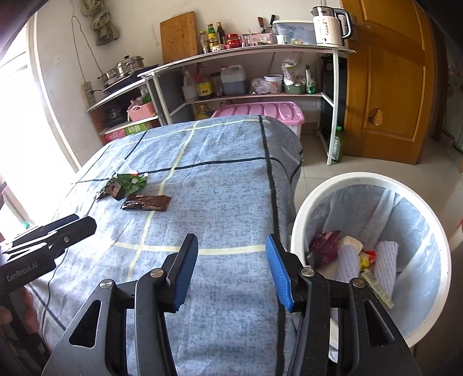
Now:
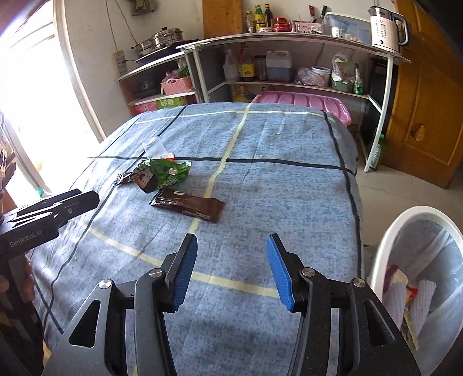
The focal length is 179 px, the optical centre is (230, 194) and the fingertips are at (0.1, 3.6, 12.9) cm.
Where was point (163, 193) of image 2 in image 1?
[129, 198]
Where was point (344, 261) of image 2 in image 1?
[259, 222]
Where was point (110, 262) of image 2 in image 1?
[93, 254]
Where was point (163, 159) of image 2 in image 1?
[128, 174]
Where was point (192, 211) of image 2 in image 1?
[149, 206]
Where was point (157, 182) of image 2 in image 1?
[125, 191]
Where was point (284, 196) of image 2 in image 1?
[213, 185]
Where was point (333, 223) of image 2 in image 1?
[250, 197]
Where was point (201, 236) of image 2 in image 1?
[155, 221]
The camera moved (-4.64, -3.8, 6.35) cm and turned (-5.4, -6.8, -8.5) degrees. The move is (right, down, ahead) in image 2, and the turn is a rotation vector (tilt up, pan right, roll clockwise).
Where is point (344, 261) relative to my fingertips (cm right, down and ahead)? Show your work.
Same point in image 1: (259, 222)
Lens distortion: too large to triangulate
Depth ≈ 12.0 cm
Right of the camera ≈ 9.6 cm
Down from the camera ≈ 5.7 cm
Offset = (right, down, depth) - fingertips = (9.6, 5.7, 12.0) - (0.1, 3.6, 12.9) = (9.5, 2.1, -0.9) cm
If I closed now, would that point be between the fingertips? no
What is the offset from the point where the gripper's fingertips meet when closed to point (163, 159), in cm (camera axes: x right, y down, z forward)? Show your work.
Same point in image 1: (128, 174)
Lens distortion: too large to triangulate
Depth ≈ 20.5 cm
Right of the camera ≈ -8.2 cm
Down from the camera ≈ -4.4 cm
Offset = (right, down, depth) - fingertips = (-8.2, -4.4, 20.5) - (0.1, 3.6, 12.9) = (-8.3, -8.0, 7.6) cm
If I closed now, would that point be between the fingertips? no
